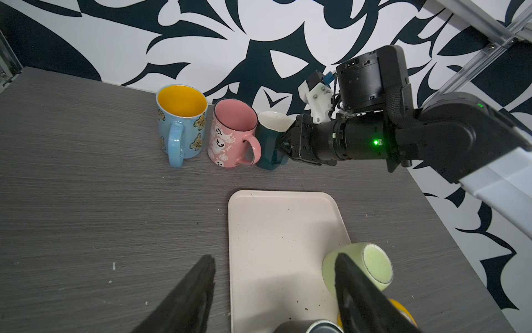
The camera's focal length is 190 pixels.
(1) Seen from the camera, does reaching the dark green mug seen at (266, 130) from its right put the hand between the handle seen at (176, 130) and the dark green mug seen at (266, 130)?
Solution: no
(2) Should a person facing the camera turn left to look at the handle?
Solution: no
